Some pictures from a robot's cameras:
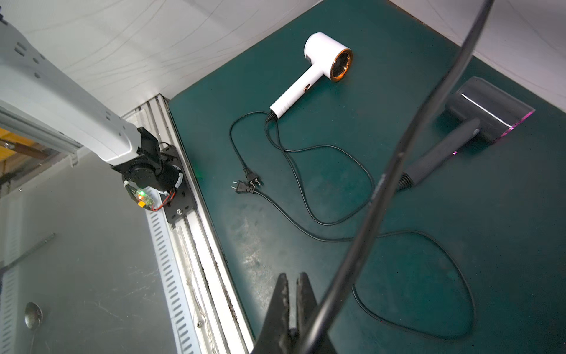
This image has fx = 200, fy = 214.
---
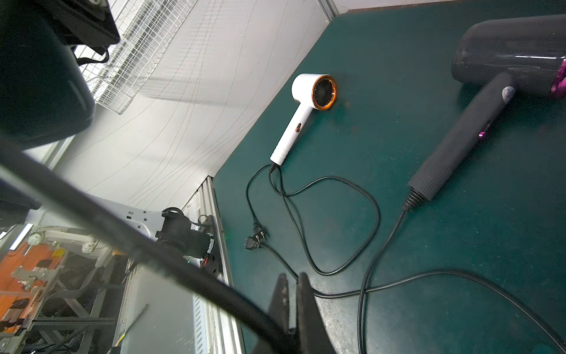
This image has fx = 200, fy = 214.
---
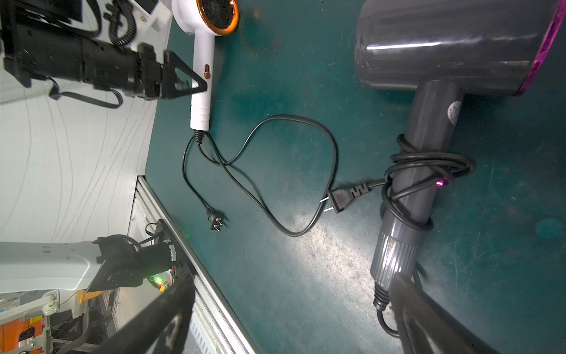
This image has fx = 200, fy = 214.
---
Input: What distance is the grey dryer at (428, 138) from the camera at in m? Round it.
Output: 0.15 m.
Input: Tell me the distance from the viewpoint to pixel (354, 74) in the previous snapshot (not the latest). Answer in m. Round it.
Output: 0.51 m.
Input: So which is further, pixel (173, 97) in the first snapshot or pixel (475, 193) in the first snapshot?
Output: Pixel (173, 97) in the first snapshot.
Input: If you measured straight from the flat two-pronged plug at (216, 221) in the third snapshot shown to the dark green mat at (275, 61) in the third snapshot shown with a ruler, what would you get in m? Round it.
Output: 0.28 m.
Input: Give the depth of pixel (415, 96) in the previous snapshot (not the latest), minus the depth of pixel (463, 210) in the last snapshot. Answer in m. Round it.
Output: 0.19 m.
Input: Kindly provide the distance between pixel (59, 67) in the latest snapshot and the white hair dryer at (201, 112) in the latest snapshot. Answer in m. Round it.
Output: 0.19 m.
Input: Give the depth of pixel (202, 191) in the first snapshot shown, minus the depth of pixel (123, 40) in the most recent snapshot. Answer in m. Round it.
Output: 0.23 m.
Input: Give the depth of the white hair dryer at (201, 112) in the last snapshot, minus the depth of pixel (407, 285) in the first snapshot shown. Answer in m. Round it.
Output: 0.05 m.
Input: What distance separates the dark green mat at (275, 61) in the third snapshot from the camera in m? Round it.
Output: 0.31 m.
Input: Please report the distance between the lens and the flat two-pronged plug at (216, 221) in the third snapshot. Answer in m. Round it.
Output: 0.38 m.
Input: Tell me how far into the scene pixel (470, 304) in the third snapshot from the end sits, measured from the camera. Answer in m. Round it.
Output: 0.31 m.
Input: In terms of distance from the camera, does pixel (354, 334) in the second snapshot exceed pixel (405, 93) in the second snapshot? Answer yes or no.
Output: No.
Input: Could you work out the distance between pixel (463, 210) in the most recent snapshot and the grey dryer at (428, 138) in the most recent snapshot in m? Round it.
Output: 0.07 m.
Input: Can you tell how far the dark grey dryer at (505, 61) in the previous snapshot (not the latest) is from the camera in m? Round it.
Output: 0.24 m.
